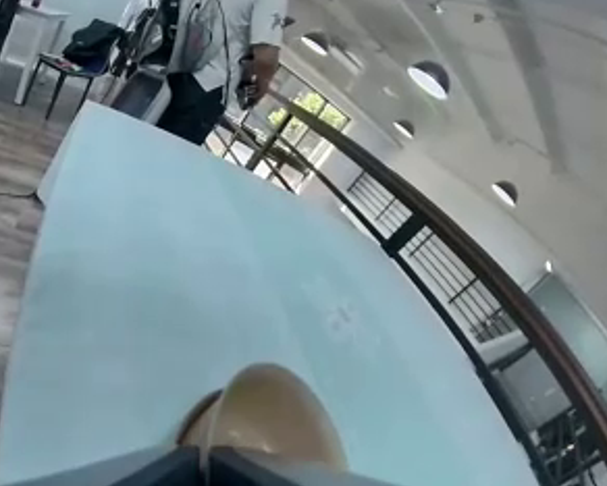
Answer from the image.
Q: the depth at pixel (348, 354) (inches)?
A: 15.7 in
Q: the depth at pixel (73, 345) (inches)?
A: 6.1 in
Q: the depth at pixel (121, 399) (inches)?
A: 6.0 in
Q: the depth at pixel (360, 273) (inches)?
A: 28.8 in
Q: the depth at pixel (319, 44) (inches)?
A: 206.7 in
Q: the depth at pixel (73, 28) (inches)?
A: 96.1 in
